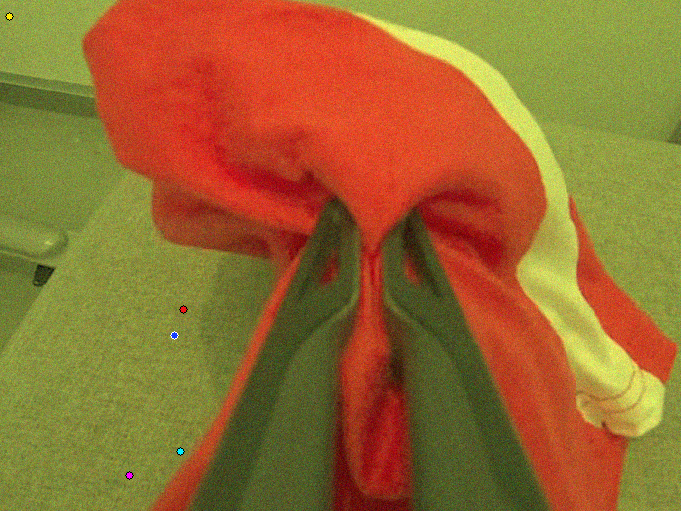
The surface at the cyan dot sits 206 millimetres from the camera.
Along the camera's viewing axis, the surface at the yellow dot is 679 millimetres out.
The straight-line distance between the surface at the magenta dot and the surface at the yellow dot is 694 millimetres.
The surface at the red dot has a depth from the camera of 242 millimetres.
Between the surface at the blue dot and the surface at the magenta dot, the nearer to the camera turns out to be the surface at the magenta dot.
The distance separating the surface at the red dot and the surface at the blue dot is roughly 12 millimetres.
